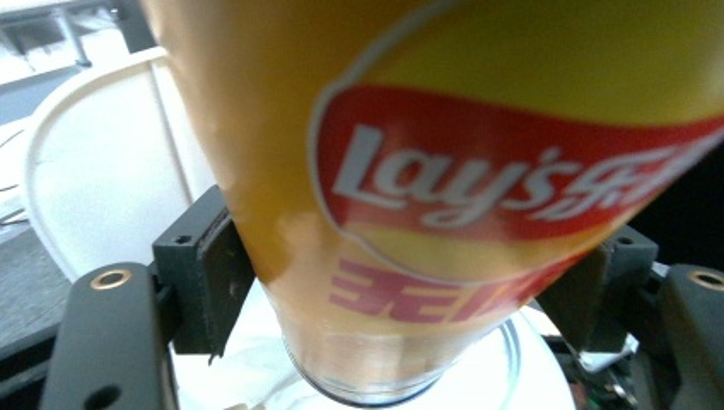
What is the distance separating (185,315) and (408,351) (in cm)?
4.9

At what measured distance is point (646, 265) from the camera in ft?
0.251

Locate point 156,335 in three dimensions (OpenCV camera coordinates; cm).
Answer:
(-3.4, 2.1, 6.1)

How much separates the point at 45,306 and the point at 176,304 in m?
1.410

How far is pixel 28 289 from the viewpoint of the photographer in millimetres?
1147

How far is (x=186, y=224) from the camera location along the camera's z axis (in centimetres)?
8.1

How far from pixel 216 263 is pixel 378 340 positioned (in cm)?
3.8

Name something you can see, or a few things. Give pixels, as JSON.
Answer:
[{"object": "can", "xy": [444, 161]}]

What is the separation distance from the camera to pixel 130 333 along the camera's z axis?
0.198ft

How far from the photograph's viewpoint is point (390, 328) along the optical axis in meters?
0.073

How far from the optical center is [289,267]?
0.217 ft

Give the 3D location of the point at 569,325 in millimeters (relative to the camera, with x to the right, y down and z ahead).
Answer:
(50, 29, 89)

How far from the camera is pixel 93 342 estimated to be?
5.9 cm

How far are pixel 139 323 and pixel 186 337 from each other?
20 mm

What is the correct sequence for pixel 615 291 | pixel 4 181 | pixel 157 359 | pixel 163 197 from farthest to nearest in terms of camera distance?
pixel 4 181 > pixel 163 197 > pixel 615 291 > pixel 157 359

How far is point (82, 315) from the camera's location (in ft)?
0.208

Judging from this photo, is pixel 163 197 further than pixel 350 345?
Yes

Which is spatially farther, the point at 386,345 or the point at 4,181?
the point at 4,181
